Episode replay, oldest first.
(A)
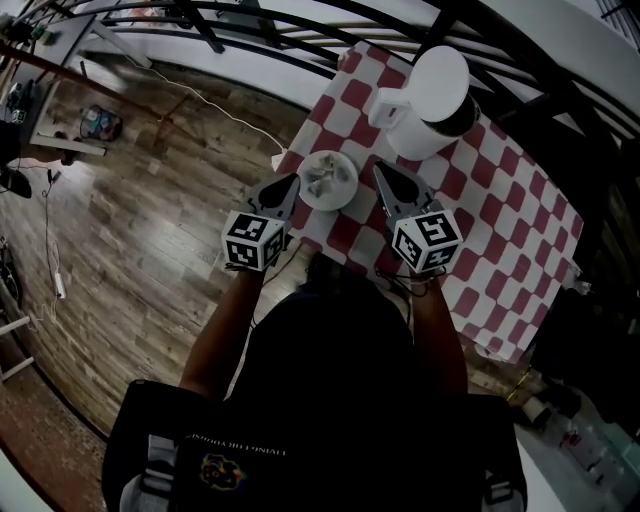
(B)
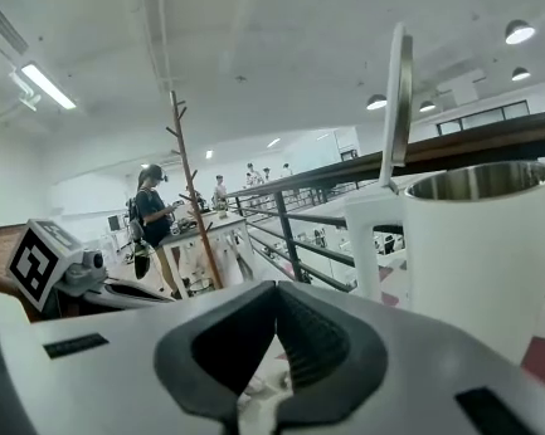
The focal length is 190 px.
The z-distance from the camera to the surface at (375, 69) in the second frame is 336 cm.
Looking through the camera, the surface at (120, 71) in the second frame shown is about 214 cm away.
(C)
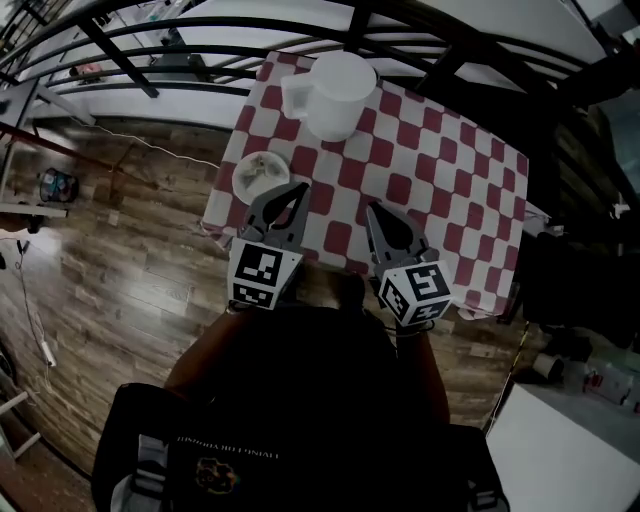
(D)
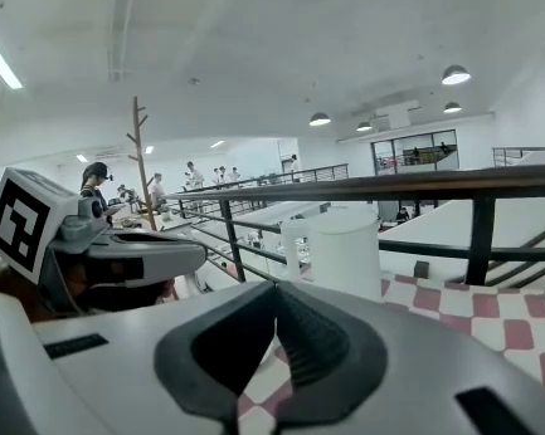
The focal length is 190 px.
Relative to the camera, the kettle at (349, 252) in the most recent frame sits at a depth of 31 cm.
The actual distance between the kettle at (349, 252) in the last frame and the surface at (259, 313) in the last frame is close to 25 cm.
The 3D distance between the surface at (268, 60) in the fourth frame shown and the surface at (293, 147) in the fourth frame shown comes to 304 cm.
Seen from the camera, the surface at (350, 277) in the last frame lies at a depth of 32 cm.
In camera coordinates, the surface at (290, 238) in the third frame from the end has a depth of 129 cm.
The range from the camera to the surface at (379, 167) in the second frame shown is 48 cm.
